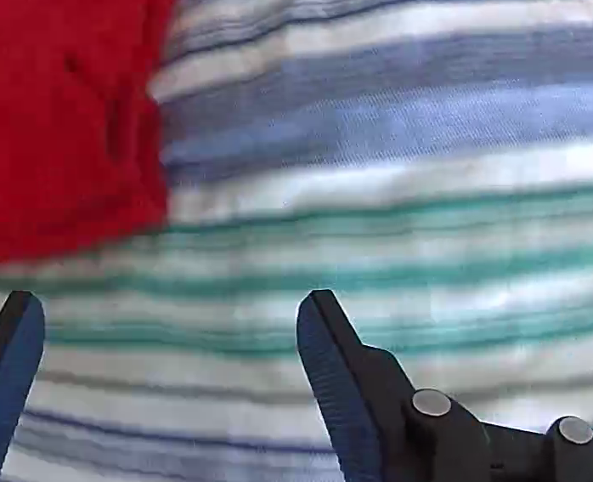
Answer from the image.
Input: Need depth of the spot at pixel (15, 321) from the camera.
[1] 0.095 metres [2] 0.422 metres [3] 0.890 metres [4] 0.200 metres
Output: [1] 0.095 metres
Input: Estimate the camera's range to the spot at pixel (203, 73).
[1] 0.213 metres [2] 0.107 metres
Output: [1] 0.213 metres
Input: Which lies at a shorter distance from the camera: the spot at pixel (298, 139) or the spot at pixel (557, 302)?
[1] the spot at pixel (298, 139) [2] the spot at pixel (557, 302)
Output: [2] the spot at pixel (557, 302)
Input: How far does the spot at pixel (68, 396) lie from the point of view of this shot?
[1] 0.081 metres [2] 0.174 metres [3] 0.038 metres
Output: [2] 0.174 metres
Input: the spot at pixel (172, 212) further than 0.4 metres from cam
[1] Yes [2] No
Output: [2] No
